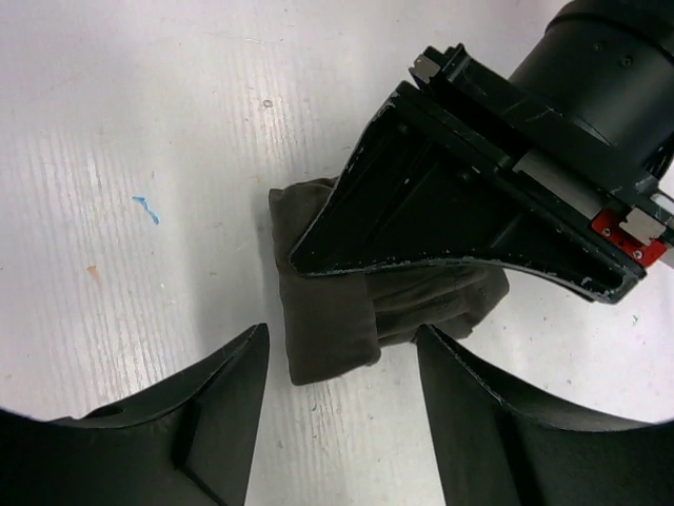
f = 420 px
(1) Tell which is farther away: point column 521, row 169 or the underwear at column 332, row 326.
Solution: The underwear at column 332, row 326
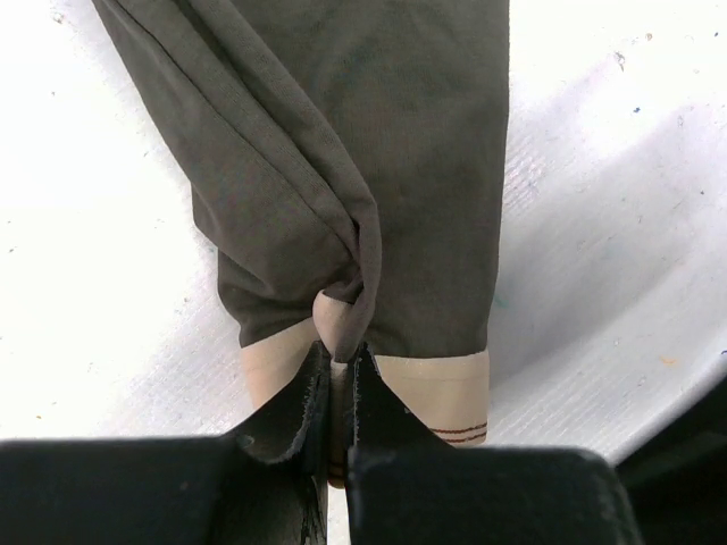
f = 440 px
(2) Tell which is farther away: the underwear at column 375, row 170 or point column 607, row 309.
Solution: Point column 607, row 309
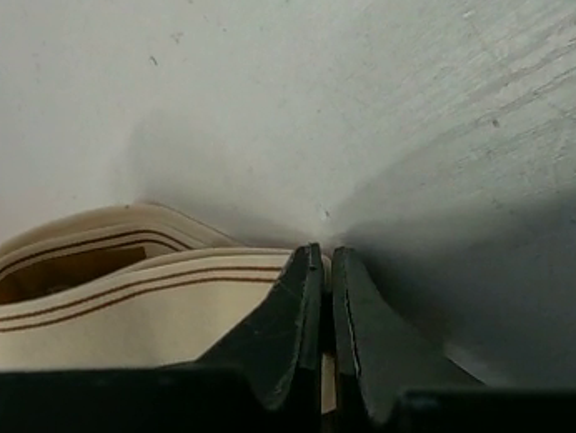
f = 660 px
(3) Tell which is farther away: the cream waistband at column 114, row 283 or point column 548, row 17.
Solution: The cream waistband at column 114, row 283
